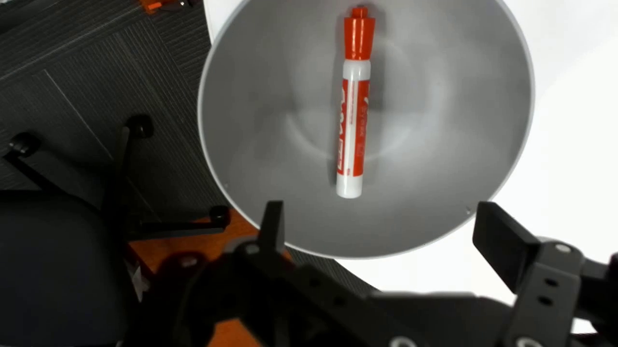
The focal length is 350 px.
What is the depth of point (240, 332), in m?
1.51
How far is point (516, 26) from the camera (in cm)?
15.8
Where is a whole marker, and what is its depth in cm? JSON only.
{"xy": [359, 24], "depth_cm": 20.6}
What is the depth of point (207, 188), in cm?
115.5
